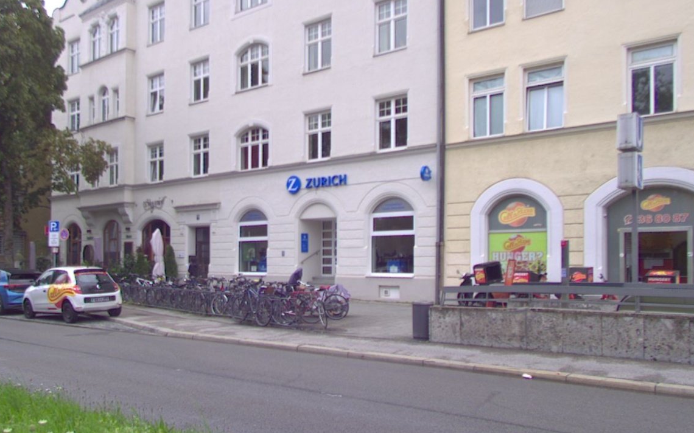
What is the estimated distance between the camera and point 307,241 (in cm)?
2483

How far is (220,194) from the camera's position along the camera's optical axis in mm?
27144

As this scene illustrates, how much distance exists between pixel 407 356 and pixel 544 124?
1146 centimetres

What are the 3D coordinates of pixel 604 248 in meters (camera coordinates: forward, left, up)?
(18.21, -7.23, -0.91)

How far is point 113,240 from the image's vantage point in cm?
3281

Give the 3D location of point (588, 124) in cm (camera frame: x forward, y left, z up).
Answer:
(1857, -686, 254)

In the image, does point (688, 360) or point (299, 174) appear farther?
point (299, 174)

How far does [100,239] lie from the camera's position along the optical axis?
30.4 m

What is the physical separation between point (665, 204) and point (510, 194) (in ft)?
13.5

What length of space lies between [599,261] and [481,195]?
3979mm

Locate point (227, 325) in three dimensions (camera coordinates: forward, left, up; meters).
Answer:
(15.16, 3.05, -2.71)

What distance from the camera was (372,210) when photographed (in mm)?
22718

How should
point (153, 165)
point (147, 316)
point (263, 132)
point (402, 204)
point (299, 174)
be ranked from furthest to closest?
point (153, 165) > point (263, 132) > point (299, 174) > point (402, 204) > point (147, 316)

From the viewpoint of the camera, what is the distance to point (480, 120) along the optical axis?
68.2ft

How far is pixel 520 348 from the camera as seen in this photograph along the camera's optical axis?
10.8 metres

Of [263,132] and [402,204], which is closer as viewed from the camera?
[402,204]

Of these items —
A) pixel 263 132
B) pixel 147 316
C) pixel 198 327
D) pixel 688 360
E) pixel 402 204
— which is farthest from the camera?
pixel 263 132

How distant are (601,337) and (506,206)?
33.6 ft

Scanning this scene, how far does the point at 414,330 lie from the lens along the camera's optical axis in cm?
1409

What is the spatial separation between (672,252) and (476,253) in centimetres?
687

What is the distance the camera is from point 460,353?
34.6 ft

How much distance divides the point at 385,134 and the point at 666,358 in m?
17.3

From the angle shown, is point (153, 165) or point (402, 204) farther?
point (153, 165)
